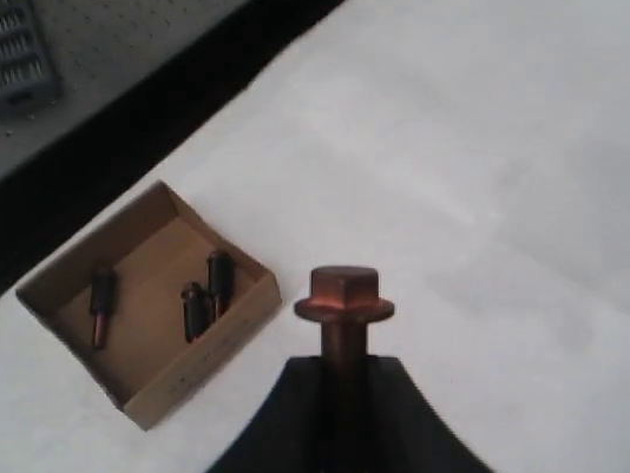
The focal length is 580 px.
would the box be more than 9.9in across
no

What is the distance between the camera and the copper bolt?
I'd estimate 4.3in.

